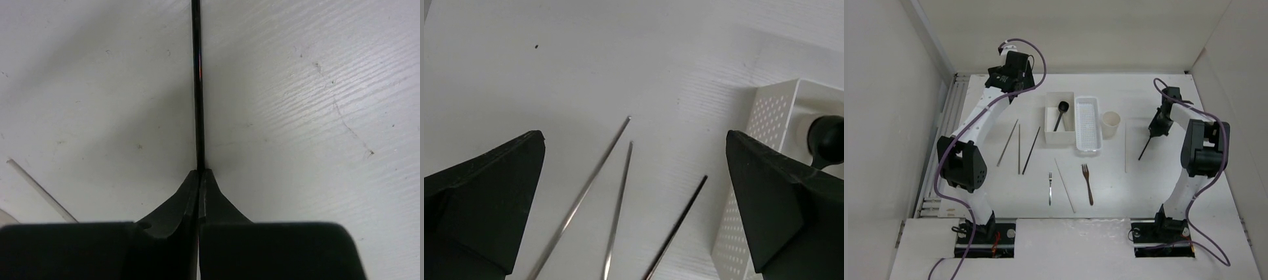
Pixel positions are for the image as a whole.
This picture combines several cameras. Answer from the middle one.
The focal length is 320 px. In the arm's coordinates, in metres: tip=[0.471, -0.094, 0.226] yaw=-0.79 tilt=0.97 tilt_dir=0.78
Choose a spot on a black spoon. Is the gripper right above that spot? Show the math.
Black spoon: pixel (833, 139)
Spot straight below the gripper: (639, 132)
Offset right in the image ≈ 0.187 m
Offset up in the image ≈ -0.008 m
Image right, in the arm's axes = (cos(yaw), sin(yaw)) = (cos(-0.79), sin(-0.79)) = (0.704, -0.710)
Image up, in the arm's axes = (-sin(yaw), cos(yaw)) = (0.710, 0.704)
Move = offset right * image right + offset up * image up = 0.187 * (0.704, -0.710) + (-0.008) * (0.710, 0.704) = (0.126, -0.138) m
Goal = tip + move = (0.471, -0.094) + (0.126, -0.138) = (0.597, -0.232) m
Length of the move = sqrt(0.126^2 + (-0.138)^2) = 0.187 m
Lined up (within 0.02 m)? 0.187 >= 0.02, so no
